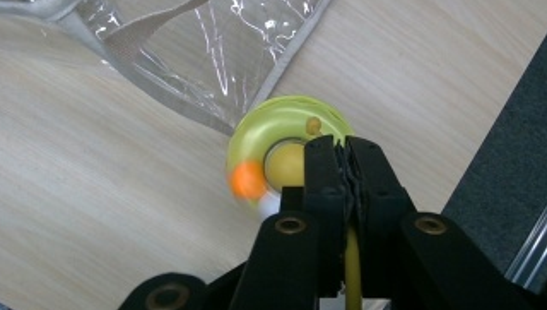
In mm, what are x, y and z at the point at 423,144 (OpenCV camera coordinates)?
(158, -11, 380)

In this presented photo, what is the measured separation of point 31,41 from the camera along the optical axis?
366 millimetres

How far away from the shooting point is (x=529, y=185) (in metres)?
1.062

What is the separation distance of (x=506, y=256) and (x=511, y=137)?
0.358 meters

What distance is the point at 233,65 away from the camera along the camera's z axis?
369 millimetres

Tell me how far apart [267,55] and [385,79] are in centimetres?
12.4

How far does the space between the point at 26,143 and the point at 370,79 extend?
338 millimetres

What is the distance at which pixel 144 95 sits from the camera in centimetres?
37.0

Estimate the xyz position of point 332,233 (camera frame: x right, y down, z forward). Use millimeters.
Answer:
(13, 18, 83)

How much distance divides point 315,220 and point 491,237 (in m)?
1.205

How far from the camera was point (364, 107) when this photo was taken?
377 mm

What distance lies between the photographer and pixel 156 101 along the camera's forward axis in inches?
14.59

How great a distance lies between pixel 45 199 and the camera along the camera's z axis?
371 mm

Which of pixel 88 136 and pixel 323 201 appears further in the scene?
pixel 88 136

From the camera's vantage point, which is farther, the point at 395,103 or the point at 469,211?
the point at 469,211

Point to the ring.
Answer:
(288, 158)

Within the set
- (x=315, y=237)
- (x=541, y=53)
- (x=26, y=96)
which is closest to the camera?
(x=315, y=237)

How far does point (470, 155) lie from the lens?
38.2 cm
